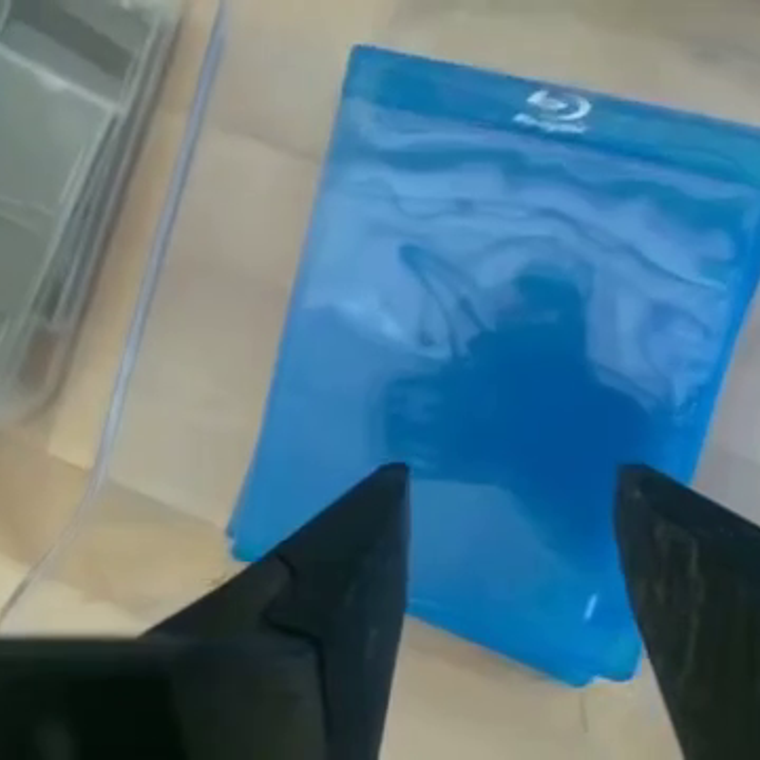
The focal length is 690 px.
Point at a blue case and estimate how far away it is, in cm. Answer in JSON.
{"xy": [549, 218], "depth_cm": 20.0}
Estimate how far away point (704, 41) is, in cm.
22.7
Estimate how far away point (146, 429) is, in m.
0.260
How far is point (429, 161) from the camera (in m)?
0.205
